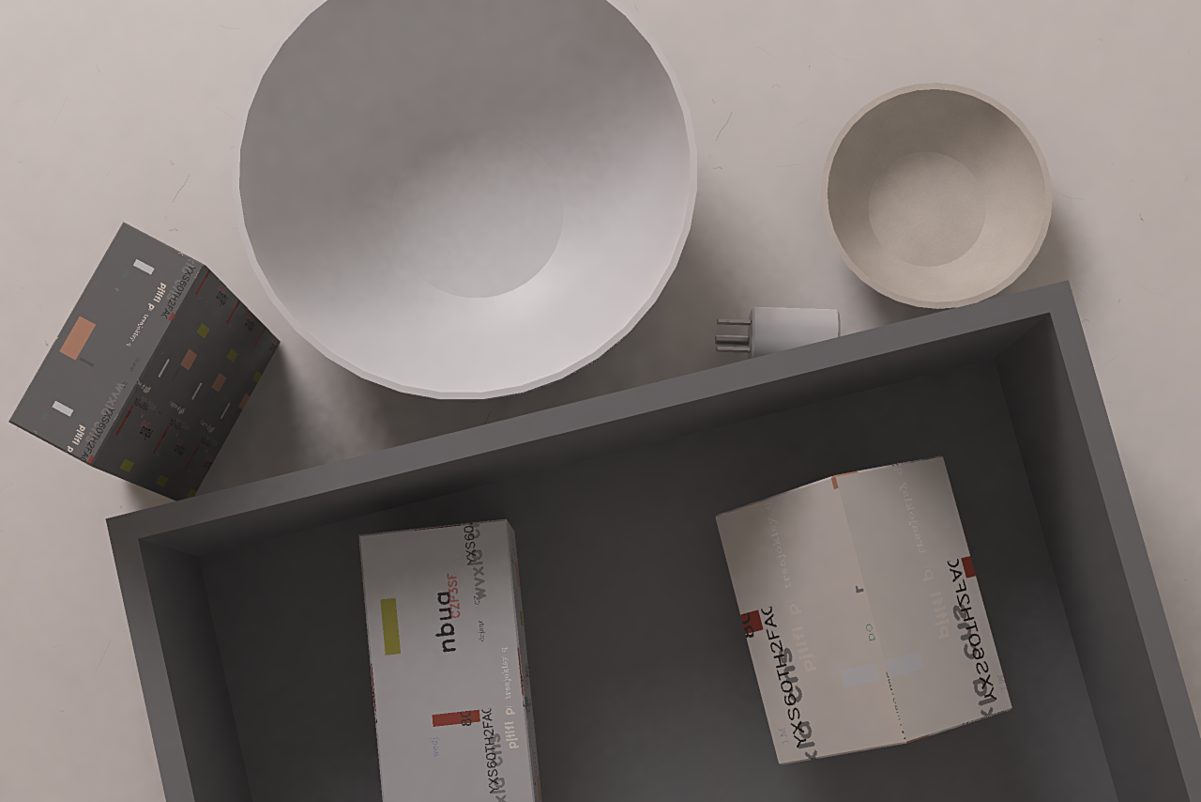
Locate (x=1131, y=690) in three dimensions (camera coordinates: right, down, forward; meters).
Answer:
(0.220, 0.120, 0.813)

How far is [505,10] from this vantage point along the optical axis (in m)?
0.891

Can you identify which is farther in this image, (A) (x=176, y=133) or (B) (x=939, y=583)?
(A) (x=176, y=133)

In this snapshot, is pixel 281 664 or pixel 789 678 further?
pixel 281 664

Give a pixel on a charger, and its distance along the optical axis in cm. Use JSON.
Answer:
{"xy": [780, 330], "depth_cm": 88.1}

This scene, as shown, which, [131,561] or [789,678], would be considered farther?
[789,678]

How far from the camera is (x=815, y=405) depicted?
906 millimetres

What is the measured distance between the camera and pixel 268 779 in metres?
0.884

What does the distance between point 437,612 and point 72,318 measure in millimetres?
195

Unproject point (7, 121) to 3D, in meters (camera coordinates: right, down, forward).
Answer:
(-0.281, -0.133, 0.930)

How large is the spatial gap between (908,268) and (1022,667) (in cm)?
19.0

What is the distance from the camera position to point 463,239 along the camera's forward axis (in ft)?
3.009

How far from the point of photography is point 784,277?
918 mm

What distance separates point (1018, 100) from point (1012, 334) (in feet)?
0.487

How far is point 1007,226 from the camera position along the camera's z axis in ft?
2.982

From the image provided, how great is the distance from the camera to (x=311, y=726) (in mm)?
887

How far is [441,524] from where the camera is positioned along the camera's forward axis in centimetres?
89.9

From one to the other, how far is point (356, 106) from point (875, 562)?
32.1cm
